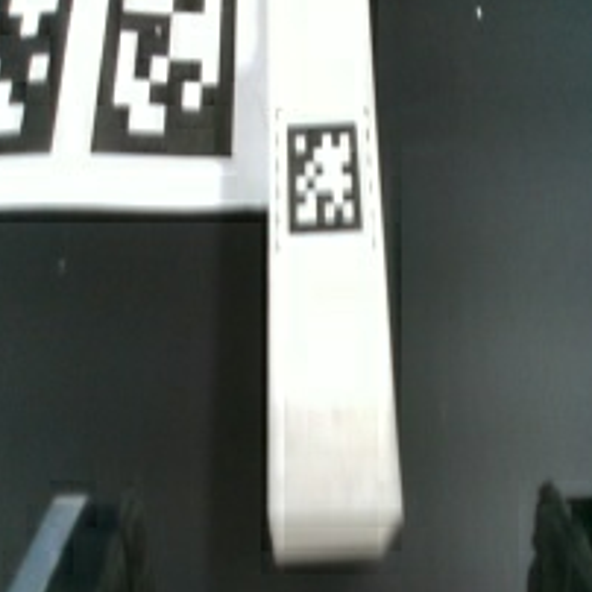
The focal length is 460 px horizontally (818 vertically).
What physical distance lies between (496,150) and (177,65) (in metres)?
0.120

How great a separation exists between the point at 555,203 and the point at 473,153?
3.0cm

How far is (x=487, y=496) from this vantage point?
0.134 meters

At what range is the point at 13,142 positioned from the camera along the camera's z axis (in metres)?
0.166

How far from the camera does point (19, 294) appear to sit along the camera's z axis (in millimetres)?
151

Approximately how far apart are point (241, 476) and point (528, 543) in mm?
83

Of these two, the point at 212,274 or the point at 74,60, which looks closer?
the point at 212,274

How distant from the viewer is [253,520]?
5.22 inches

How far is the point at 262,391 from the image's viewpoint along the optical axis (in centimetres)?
14.3

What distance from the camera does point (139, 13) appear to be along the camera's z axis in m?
0.182

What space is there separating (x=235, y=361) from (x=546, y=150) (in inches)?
4.72

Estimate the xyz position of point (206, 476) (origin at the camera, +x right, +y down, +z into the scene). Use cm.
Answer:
(-2.6, 2.9, 13.6)

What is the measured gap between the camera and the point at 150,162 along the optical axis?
0.164 meters

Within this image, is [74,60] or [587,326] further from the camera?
[74,60]

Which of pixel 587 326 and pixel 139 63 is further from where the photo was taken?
pixel 139 63

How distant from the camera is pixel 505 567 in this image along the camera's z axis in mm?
129

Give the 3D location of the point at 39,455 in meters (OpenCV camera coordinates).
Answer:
(-0.074, 0.026, 0.138)

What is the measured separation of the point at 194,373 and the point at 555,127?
139 mm

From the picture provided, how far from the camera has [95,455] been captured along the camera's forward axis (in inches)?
5.41

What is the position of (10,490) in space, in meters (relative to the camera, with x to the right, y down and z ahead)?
(-0.081, 0.031, 0.135)

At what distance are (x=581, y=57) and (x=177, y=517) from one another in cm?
17.6
